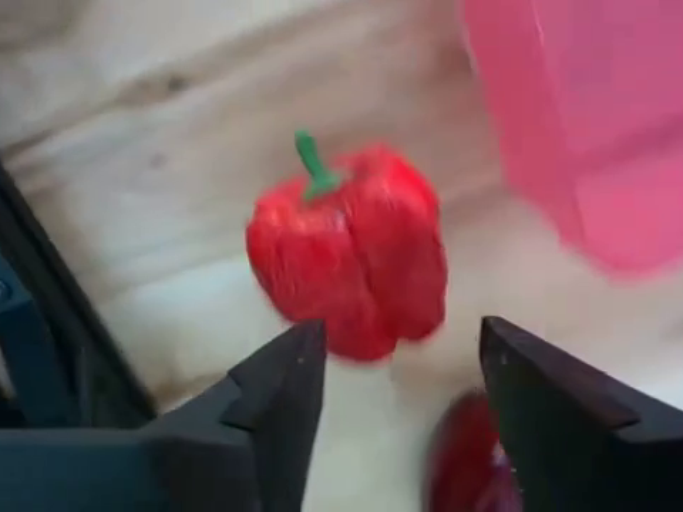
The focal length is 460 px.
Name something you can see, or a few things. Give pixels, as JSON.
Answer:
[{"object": "red bell pepper", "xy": [349, 256]}]

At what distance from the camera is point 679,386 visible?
0.231 m

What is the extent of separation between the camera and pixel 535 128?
18.4 cm

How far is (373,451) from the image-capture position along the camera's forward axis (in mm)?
231

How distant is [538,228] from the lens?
0.196 meters

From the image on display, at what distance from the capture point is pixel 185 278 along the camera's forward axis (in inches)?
7.63

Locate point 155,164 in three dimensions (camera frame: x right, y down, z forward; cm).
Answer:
(-7.0, -3.5, 17.8)

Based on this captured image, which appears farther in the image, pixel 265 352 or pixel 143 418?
pixel 143 418

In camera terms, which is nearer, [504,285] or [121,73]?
[121,73]

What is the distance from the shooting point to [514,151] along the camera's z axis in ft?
0.611

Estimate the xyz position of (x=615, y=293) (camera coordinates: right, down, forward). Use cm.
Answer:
(13.0, 1.8, 21.0)

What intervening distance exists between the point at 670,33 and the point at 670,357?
0.154 metres

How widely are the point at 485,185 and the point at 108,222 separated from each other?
0.152 m

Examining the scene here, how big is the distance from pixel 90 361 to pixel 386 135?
0.145 meters

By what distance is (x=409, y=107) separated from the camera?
177mm

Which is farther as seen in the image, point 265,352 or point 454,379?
point 454,379

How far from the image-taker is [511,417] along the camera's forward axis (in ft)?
0.286

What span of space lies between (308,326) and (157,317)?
123 millimetres
